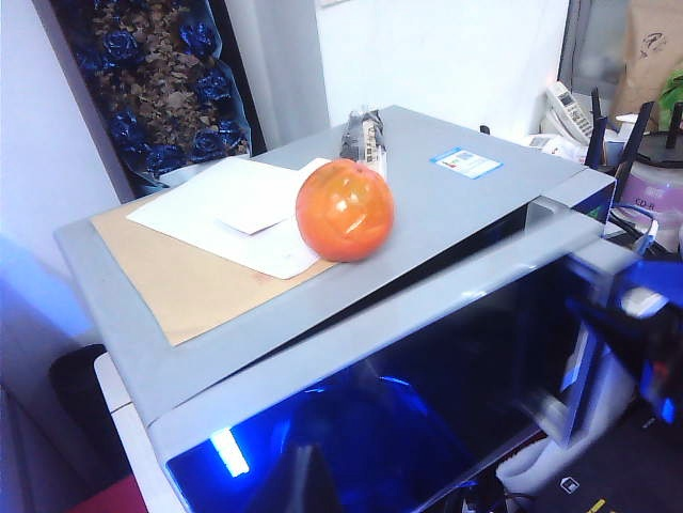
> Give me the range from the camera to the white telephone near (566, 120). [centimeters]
Approximately 103.7 cm.
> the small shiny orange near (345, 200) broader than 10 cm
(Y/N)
N.
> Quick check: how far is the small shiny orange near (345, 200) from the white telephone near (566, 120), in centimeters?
Approximately 86.9 cm.
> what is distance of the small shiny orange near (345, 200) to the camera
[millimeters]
Approximately 346 mm.
